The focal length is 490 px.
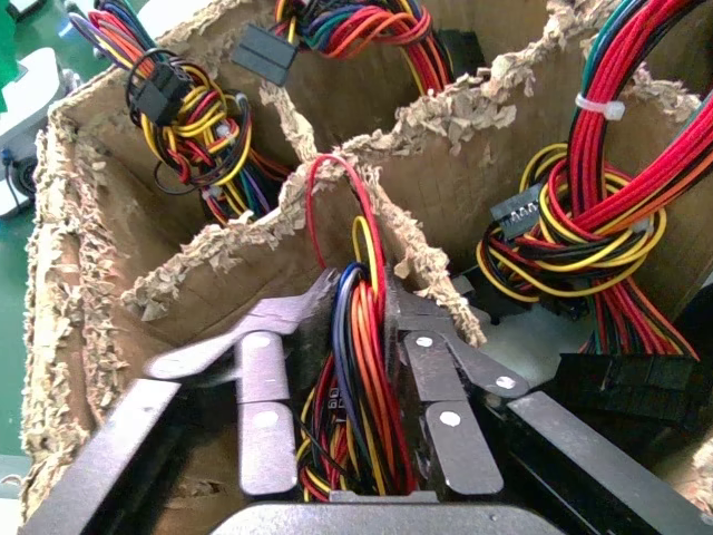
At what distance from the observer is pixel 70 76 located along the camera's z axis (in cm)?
166.8

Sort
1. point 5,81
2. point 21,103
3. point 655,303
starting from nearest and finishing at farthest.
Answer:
point 655,303
point 5,81
point 21,103

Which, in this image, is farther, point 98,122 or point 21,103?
point 21,103

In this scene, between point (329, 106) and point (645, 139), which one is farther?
point (329, 106)

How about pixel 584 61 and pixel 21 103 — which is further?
pixel 21 103

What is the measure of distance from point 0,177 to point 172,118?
186.1 centimetres

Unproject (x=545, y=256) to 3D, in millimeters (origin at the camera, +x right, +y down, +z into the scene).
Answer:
(73, -4, 193)

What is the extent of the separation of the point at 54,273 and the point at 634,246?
0.205 m

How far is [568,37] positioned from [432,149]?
0.192ft

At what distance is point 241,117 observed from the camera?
0.714ft

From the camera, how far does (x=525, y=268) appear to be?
21.0cm

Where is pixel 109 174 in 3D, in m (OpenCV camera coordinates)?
(-0.114, -0.043, 0.217)

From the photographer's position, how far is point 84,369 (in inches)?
5.92

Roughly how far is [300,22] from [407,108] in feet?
0.209

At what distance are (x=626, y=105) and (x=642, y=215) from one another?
0.124 feet

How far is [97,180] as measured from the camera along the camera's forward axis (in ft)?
0.676

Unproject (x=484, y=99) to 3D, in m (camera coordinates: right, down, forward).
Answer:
(0.046, -0.061, 0.181)

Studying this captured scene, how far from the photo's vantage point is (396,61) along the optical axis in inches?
9.88

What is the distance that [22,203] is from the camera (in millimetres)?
1686

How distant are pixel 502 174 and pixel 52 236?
185 mm

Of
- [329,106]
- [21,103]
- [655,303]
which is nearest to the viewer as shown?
[655,303]

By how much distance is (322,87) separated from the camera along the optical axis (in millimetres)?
246

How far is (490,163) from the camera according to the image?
0.208 meters
